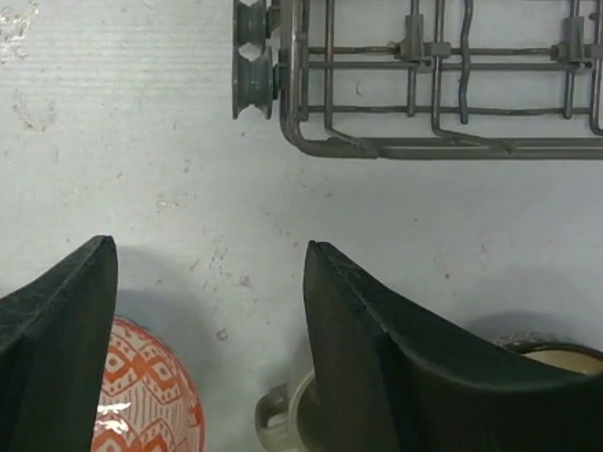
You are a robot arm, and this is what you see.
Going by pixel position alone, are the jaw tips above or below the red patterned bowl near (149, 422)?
above

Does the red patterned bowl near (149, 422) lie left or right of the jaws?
left

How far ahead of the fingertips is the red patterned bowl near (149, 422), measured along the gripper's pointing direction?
0.025 m

